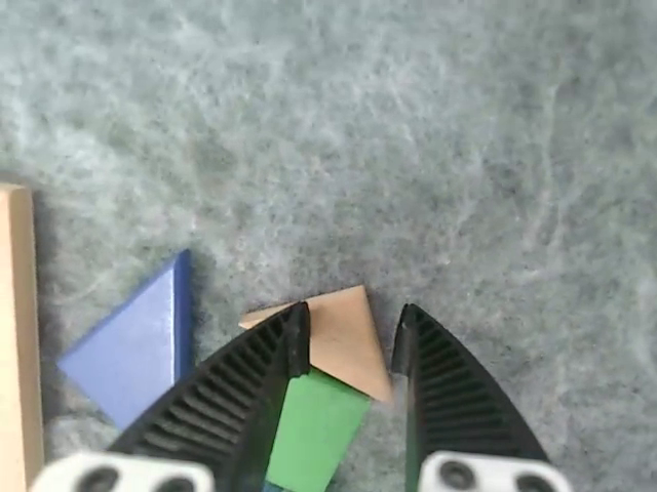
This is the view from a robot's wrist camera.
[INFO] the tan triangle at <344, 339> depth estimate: 0.125 meters.
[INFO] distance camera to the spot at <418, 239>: 0.124 meters.
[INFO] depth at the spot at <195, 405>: 0.089 meters.
